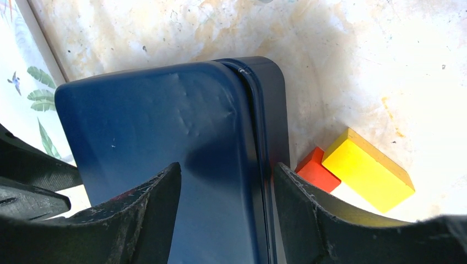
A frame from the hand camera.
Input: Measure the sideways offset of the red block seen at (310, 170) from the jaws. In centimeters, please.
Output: Right 5.7 centimeters
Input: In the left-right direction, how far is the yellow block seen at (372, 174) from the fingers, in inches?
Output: Right 3.5 inches
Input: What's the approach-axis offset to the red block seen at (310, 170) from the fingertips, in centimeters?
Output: 0.6 centimeters
